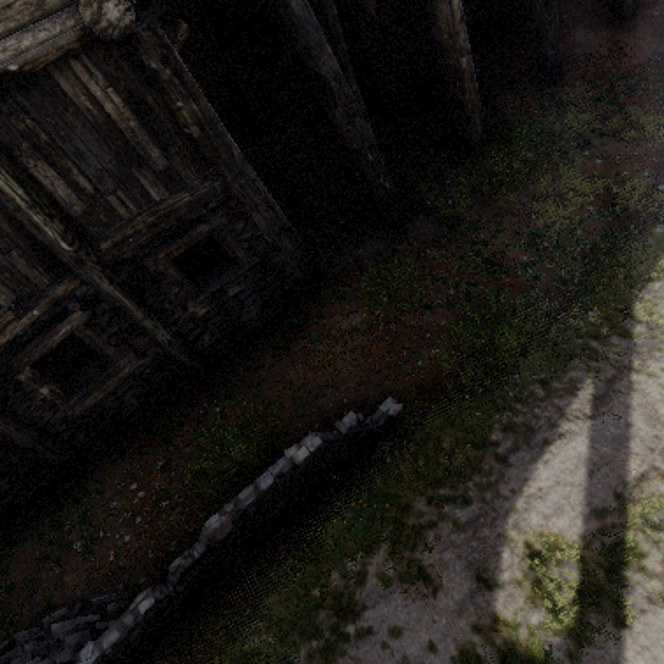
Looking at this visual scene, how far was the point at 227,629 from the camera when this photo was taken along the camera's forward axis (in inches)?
274

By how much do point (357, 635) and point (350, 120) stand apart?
23.1ft

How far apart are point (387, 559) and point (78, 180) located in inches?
237

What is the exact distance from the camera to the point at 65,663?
6933mm

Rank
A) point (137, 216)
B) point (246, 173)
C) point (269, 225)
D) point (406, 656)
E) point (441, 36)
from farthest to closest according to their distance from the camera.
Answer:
1. point (441, 36)
2. point (269, 225)
3. point (246, 173)
4. point (137, 216)
5. point (406, 656)

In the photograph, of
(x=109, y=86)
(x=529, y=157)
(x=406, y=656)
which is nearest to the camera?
(x=406, y=656)

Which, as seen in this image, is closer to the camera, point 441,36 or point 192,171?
point 192,171

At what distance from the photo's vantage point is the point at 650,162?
964 cm

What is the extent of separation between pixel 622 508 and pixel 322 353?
15.4ft

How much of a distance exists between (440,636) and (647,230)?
6.68 m

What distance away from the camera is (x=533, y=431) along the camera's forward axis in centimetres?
720

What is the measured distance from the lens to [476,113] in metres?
10.6

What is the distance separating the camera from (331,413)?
8.45m

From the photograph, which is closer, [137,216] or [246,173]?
[137,216]

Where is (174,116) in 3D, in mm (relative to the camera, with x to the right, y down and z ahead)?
(-2067, -2839, 7251)

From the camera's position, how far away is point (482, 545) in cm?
657

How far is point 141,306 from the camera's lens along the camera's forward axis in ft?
27.2

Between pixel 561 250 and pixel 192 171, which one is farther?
pixel 561 250

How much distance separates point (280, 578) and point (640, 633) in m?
3.91

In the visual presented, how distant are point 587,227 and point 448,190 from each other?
2679 mm

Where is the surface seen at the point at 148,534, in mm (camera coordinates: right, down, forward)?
(-2605, 2859, 8025)

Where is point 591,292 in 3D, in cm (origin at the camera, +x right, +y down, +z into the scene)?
(382, -60, 836)

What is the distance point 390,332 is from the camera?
907cm
